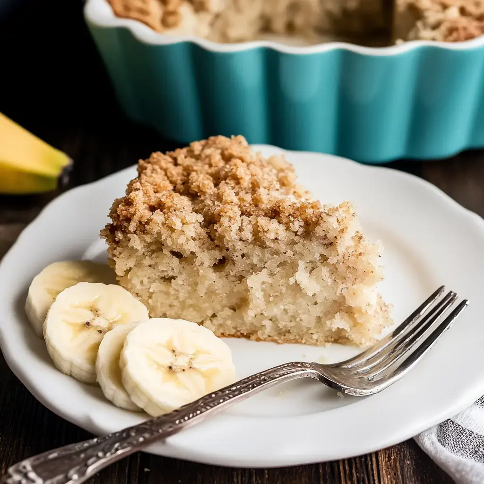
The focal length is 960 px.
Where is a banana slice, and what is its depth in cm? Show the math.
Location: (173, 364)
Endpoints: (121, 369), (230, 358)
Size in pixels = √((230 − 121)² + (369 − 358)²) = 110 px
Physical size ≈ 3.0 cm
Depth = focal length × physical size / size in pixels = 960 × 3.0 / 110 = 26.2 cm
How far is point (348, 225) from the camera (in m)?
0.281
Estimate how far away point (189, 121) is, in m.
0.383
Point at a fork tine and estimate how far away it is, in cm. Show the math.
Location: (394, 333)
Endpoints: (348, 367), (445, 288)
Size in pixels = √((445 − 348)² + (367 − 288)²) = 125 px
Physical size ≈ 3.8 cm
Depth = focal length × physical size / size in pixels = 960 × 3.8 / 125 = 29.2 cm
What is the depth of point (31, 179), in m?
0.370
